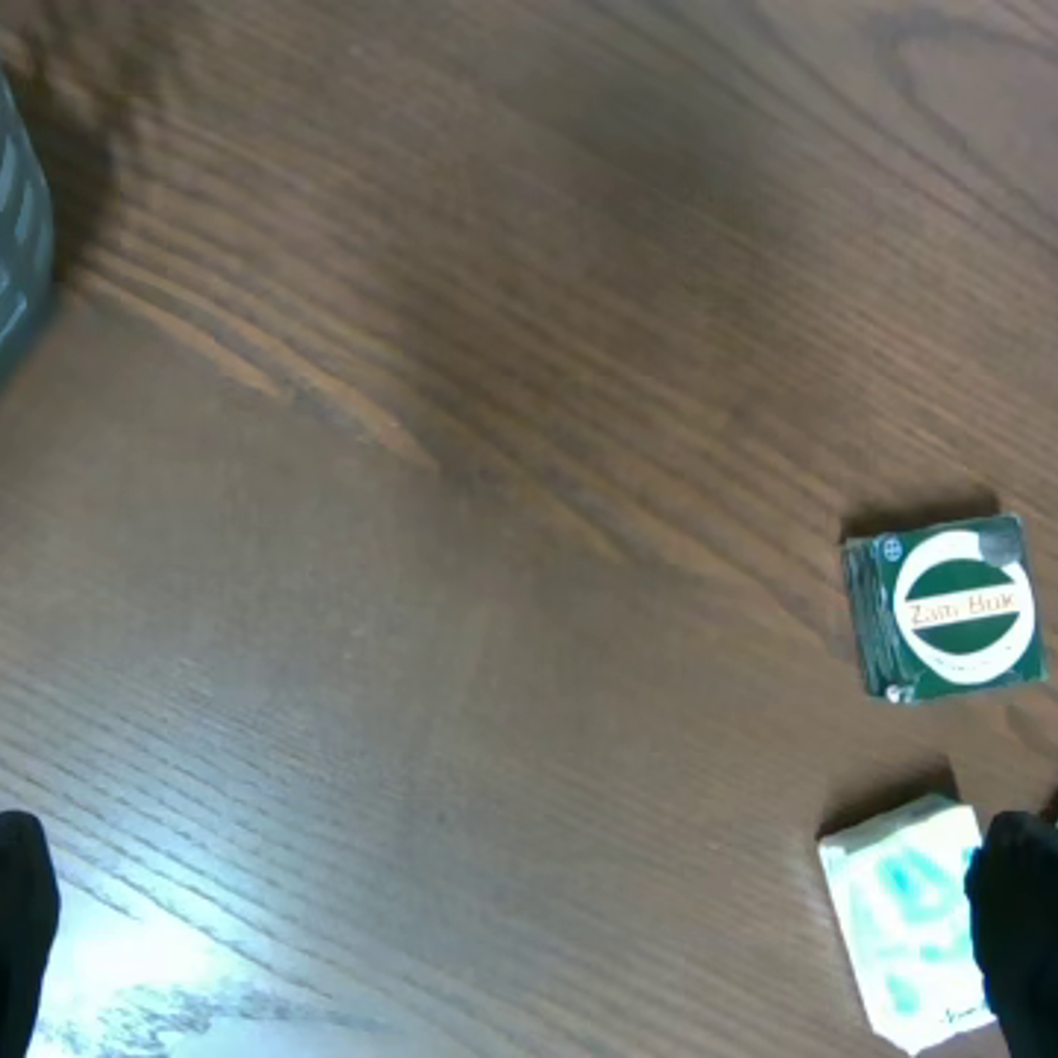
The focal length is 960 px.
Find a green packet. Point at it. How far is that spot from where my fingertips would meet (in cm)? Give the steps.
Where the fingertips would meet: at (492, 868), depth ≈ 9.5 cm
Green packet: at (944, 603), depth ≈ 34.4 cm
Forward = object depth - fingertip depth = 34.4 - 9.5 = 24.9 cm
Right of the fingertips ≈ 16.1 cm
Down from the fingertips ≈ -0.7 cm
Distance = sqrt(forward^2 + right^2 + down^2) = sqrt(24.9^2 + 16.1^2 + (-0.7)^2) = 29.7 cm
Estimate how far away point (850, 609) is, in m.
0.366
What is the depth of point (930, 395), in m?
0.382
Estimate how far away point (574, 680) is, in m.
0.347
